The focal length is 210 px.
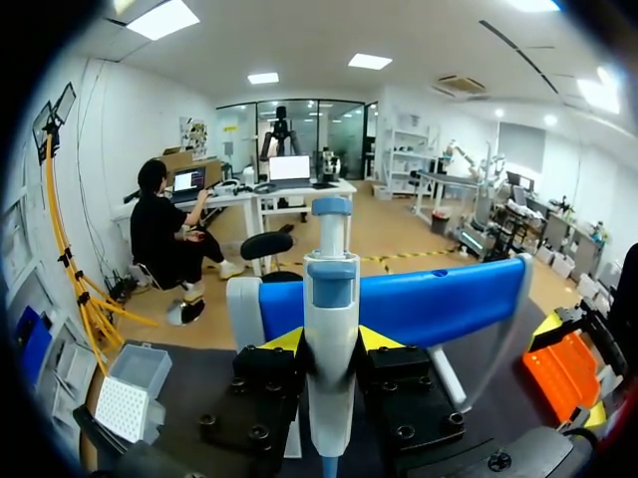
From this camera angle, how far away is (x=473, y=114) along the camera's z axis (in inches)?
142.98

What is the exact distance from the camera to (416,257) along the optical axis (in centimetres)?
215.9

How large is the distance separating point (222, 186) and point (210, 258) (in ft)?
1.97

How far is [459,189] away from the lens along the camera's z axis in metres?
4.46

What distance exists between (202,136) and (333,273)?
5165 mm

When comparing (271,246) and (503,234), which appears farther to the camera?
(503,234)

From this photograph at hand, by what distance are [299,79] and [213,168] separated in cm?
279.8

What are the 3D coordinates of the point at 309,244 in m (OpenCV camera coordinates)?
(-0.225, -0.054, 2.424)

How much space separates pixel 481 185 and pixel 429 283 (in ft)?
9.16

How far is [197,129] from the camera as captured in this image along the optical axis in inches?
130.47

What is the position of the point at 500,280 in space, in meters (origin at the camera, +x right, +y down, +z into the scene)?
(0.164, 0.030, 0.152)

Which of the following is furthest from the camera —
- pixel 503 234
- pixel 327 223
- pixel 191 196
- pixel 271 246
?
pixel 503 234

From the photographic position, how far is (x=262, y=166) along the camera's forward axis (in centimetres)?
485.3

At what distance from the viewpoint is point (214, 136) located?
4.29m

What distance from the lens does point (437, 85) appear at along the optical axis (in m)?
2.79

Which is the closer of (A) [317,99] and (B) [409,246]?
(B) [409,246]

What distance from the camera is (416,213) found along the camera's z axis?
10.947ft

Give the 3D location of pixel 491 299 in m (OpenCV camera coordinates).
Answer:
(0.155, 0.048, 0.154)

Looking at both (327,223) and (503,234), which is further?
(503,234)

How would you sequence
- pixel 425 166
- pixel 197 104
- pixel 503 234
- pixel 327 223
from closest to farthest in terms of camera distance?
pixel 327 223, pixel 503 234, pixel 197 104, pixel 425 166

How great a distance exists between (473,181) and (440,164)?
164.4 centimetres

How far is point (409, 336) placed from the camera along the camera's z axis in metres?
0.15

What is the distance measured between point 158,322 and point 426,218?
3625 millimetres
